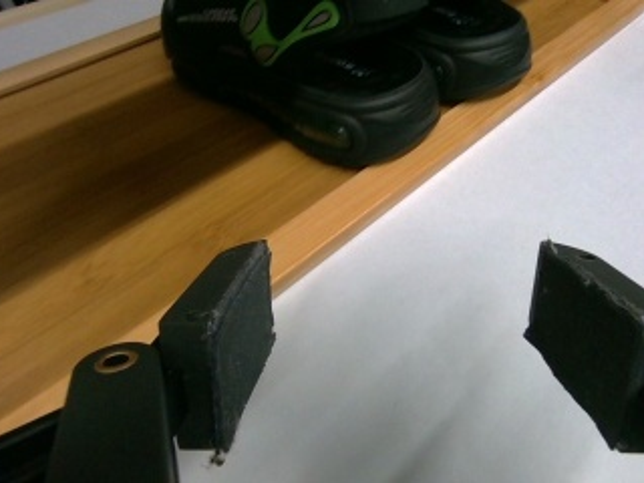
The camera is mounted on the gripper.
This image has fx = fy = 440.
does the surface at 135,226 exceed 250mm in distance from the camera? no
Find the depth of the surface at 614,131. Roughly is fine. In camera coordinates, the surface at 614,131 has a depth of 219mm.
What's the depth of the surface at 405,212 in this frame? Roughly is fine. The estimated depth of the surface at 405,212 from the camera is 193mm.
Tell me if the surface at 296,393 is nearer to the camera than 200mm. yes
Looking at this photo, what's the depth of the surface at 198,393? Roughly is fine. The range from the camera to the surface at 198,393 is 71mm.
